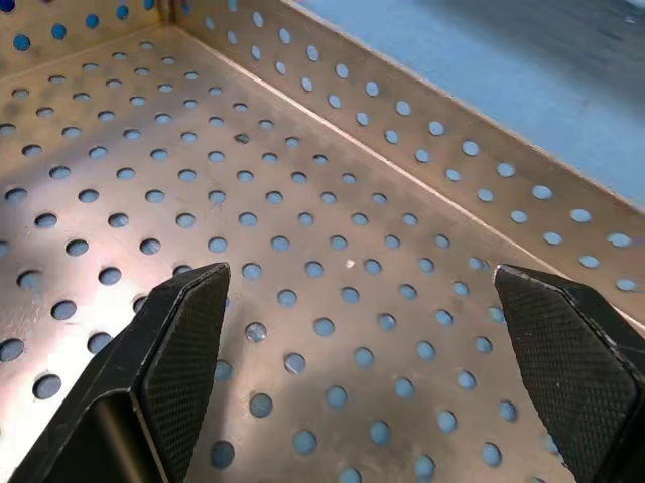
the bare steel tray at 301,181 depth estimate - 15.9 cm.
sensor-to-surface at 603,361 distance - 6.3 cm.
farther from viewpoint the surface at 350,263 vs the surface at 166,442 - The surface at 350,263.
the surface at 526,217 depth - 15.4 cm.
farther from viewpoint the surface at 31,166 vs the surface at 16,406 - The surface at 31,166.
